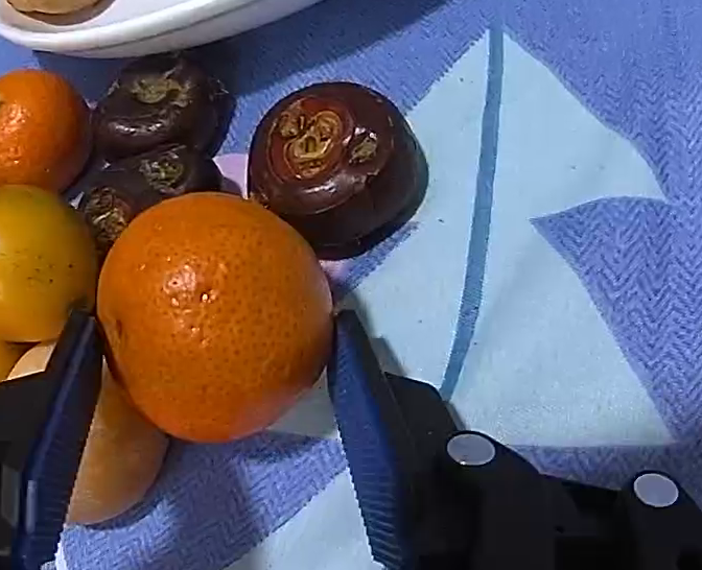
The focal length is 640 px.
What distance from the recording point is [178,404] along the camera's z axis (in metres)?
0.11

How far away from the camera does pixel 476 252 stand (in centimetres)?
14.1

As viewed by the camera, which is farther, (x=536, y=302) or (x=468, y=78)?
(x=468, y=78)

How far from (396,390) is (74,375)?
5.1cm

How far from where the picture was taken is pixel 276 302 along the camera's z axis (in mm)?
109

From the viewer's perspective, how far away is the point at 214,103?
0.17 metres

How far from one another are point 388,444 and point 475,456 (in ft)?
0.04

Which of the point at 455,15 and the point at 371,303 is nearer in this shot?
the point at 371,303

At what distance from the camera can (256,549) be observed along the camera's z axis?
0.419 feet

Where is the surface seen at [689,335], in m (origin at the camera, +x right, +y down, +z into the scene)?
(0.069, 0.013, 0.117)

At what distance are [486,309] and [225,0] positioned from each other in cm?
9.9

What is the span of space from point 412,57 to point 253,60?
0.05 m

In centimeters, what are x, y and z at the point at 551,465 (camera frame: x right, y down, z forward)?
(3.9, 3.5, 11.6)

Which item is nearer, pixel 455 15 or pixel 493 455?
pixel 493 455

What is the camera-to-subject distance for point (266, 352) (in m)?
0.11

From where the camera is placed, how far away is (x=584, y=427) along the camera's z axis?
0.12 meters

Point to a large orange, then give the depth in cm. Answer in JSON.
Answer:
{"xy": [215, 317], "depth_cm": 10.5}

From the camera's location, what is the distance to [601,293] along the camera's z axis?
4.98 inches
